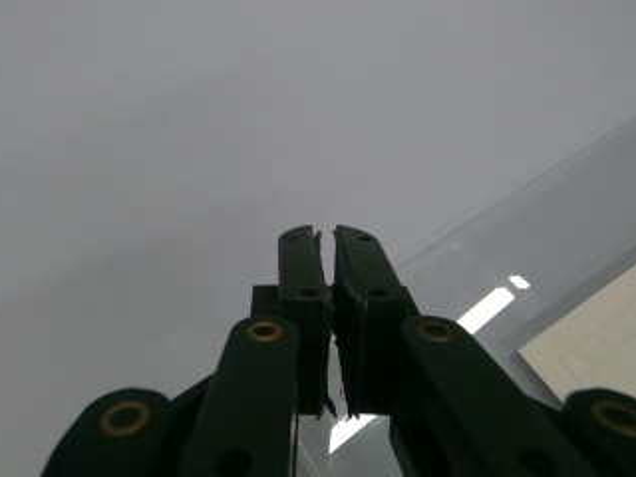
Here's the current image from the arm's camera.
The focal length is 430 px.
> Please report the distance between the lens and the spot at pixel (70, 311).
around 14 cm
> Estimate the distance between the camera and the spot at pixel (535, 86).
around 23 cm
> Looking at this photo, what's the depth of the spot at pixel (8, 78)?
around 18 cm
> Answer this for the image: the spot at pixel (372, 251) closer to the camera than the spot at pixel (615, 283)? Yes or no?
yes
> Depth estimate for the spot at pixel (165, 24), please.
around 21 cm
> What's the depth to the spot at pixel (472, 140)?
around 21 cm
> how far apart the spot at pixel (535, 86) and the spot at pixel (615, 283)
around 11 cm
